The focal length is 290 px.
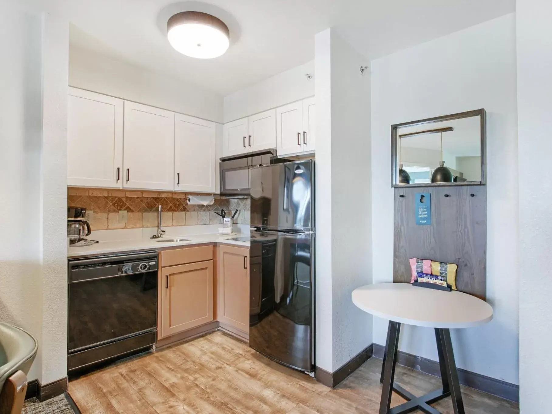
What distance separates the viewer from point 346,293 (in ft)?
6.95

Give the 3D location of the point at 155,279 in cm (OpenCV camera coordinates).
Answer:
(-101, 61, 245)

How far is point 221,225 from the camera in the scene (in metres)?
3.63

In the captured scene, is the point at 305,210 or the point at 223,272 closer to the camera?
the point at 305,210

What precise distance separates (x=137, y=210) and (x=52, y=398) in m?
1.61

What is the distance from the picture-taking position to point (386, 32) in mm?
2043

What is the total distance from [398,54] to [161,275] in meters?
2.68

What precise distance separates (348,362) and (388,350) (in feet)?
2.11

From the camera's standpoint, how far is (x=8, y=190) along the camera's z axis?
1.85 m

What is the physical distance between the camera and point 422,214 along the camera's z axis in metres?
2.16

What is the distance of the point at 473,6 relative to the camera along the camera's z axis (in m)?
1.76

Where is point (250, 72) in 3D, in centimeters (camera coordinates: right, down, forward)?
(-24, -128, 275)

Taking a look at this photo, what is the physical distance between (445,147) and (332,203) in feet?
2.97

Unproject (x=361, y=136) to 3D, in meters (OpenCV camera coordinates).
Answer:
(0.70, -0.57, 2.33)

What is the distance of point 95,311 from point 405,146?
2640 mm

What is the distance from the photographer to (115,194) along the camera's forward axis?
2.83m

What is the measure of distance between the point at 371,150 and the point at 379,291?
1.20 metres

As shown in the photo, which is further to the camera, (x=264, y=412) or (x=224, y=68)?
(x=224, y=68)

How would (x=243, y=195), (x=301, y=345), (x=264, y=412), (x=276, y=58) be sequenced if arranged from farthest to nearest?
(x=243, y=195)
(x=276, y=58)
(x=301, y=345)
(x=264, y=412)

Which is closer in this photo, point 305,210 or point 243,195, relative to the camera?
point 305,210

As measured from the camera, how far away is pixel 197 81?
296cm

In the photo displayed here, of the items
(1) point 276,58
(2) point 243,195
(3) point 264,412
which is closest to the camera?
(3) point 264,412

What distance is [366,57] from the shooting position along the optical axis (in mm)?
2393
